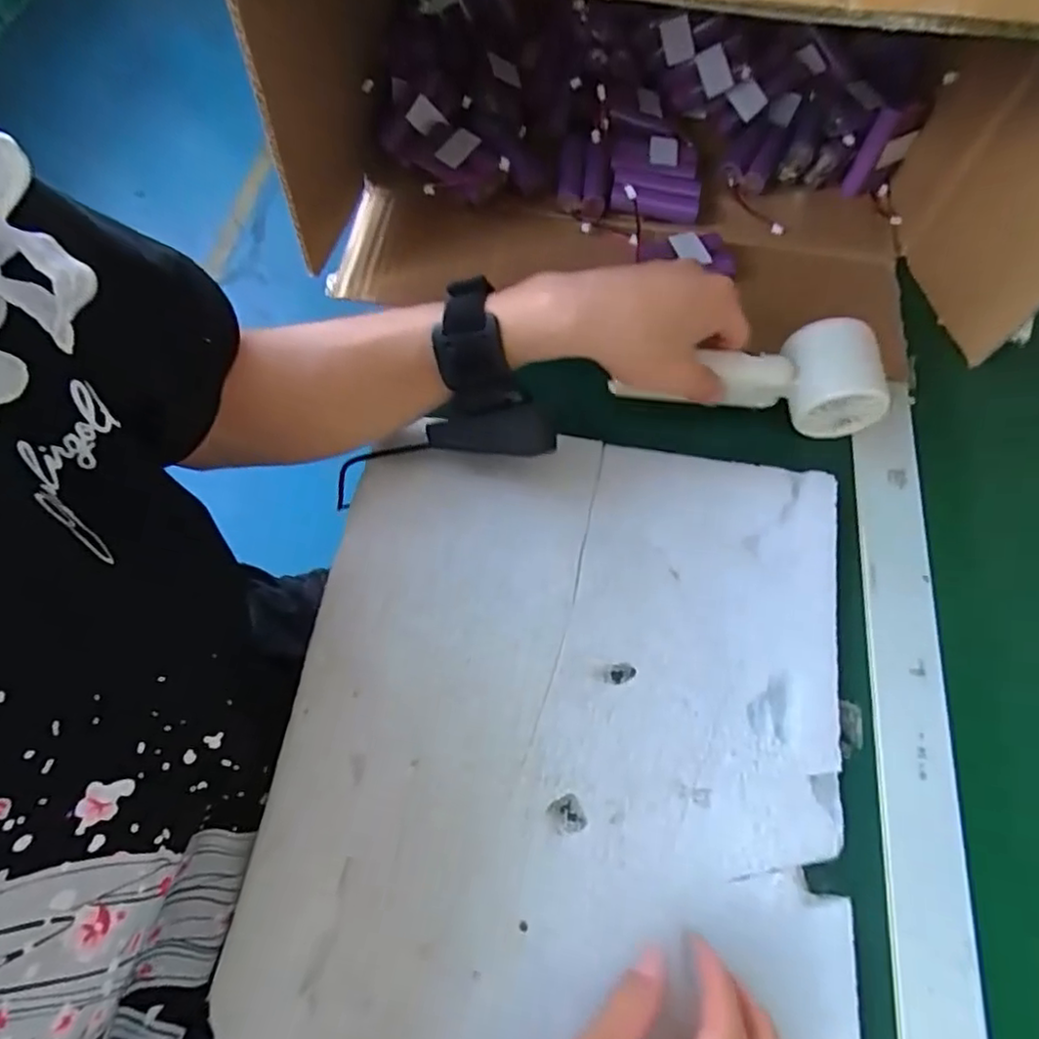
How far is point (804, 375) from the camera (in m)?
0.368
